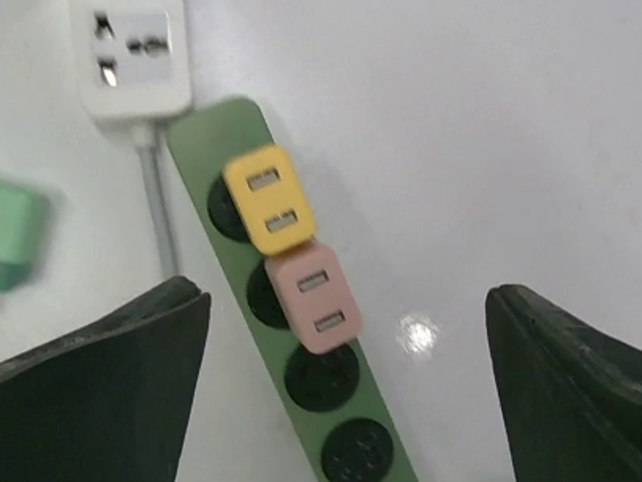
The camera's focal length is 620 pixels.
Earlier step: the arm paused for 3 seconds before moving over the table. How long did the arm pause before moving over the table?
It paused for 3 seconds.
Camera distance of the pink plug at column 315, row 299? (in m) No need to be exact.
0.25
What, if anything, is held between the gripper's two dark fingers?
The gripper isn't holding anything; its fingers are open and apart.
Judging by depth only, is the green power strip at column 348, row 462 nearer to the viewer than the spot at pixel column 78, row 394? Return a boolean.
false
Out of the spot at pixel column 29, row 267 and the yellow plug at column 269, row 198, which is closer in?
yellow plug at column 269, row 198
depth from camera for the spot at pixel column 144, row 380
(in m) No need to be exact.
0.11
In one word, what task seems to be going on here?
Plugging
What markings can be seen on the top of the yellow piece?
It has two grey rectangular markings, one above the other.
